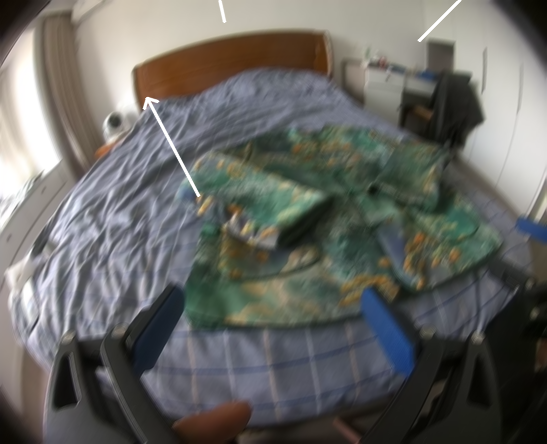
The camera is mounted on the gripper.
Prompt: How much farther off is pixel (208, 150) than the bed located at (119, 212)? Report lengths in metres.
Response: approximately 0.19 m

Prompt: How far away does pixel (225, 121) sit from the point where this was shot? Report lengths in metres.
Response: approximately 0.92 m

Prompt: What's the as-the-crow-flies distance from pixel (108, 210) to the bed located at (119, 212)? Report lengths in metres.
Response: approximately 0.06 m

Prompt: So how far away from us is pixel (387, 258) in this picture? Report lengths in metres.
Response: approximately 0.25 m

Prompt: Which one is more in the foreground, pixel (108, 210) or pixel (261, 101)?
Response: pixel (108, 210)

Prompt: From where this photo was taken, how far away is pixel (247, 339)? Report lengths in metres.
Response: approximately 0.23 m

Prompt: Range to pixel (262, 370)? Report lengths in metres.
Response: approximately 0.21 m

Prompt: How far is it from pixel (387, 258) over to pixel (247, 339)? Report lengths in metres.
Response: approximately 0.21 m

